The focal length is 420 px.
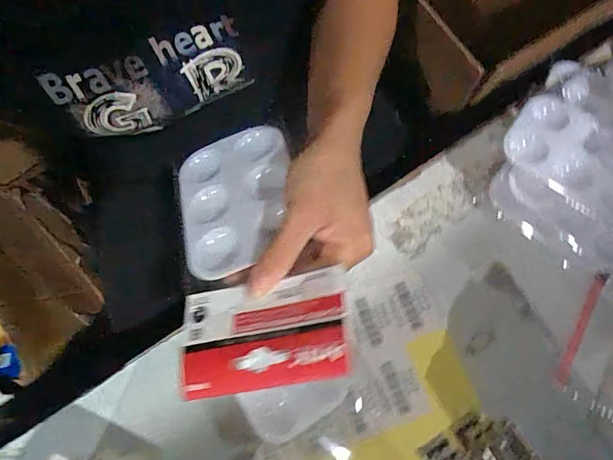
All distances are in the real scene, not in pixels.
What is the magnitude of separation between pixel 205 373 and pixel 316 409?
0.470ft

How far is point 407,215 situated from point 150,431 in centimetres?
30.0

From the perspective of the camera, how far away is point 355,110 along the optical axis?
0.28 metres

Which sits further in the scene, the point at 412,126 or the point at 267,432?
the point at 412,126

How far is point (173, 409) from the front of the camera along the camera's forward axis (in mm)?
365

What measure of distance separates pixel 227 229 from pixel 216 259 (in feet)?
0.07

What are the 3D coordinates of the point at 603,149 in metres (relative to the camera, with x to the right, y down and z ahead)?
(0.250, -0.067, 0.356)

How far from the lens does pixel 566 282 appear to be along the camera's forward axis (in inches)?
14.73

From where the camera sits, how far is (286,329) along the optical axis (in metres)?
0.24

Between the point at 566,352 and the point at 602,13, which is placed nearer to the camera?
the point at 566,352

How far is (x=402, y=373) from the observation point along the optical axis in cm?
37.2

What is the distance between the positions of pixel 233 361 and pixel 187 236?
9.7cm

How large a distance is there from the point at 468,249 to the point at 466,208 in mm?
42

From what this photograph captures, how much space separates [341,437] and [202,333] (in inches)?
6.82

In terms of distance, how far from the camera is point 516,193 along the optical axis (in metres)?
0.37

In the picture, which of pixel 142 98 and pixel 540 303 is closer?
pixel 142 98

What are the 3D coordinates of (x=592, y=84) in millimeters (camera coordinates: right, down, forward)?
(275, -140, 407)

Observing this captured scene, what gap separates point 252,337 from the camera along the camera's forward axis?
23.9 cm

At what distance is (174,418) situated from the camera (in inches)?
14.29

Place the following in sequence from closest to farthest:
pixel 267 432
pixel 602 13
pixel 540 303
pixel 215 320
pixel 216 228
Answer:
pixel 215 320 → pixel 216 228 → pixel 267 432 → pixel 540 303 → pixel 602 13

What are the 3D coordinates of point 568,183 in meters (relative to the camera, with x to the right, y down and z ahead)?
(0.220, -0.039, 0.356)

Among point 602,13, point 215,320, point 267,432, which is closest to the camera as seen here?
point 215,320

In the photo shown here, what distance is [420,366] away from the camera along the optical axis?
1.225 ft
